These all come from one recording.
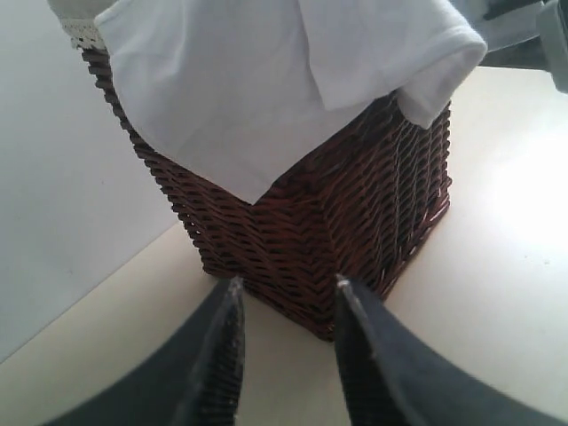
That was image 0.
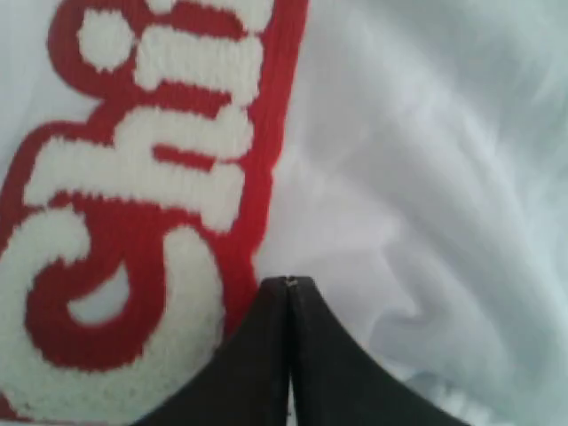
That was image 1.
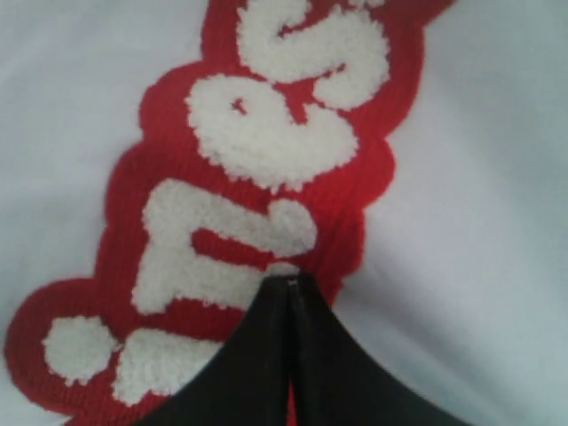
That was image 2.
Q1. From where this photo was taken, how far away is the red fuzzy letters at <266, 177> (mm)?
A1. 111 millimetres

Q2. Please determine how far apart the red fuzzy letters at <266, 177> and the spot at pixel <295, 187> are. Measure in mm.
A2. 8 millimetres

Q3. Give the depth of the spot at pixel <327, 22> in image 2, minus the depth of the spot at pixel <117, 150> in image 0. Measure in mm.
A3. -470 millimetres

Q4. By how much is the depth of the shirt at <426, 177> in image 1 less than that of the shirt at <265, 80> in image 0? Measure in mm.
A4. 89 millimetres

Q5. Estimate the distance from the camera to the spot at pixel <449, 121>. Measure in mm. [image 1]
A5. 152 millimetres

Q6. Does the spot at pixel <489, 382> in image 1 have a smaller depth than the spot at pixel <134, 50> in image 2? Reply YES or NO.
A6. NO

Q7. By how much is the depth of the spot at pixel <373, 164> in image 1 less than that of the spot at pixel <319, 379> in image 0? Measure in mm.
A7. 276 millimetres

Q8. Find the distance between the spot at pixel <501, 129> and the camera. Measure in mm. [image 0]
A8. 680 millimetres

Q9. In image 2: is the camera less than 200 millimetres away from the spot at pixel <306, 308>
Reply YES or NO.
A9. YES

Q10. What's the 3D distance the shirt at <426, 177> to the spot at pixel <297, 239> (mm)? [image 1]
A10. 48 millimetres

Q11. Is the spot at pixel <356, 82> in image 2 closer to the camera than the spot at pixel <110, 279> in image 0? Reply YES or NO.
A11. YES

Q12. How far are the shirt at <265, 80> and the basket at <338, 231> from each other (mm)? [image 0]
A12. 164 millimetres

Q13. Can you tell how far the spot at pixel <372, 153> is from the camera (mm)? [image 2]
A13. 112 millimetres

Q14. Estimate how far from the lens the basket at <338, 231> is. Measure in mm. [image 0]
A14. 361 millimetres

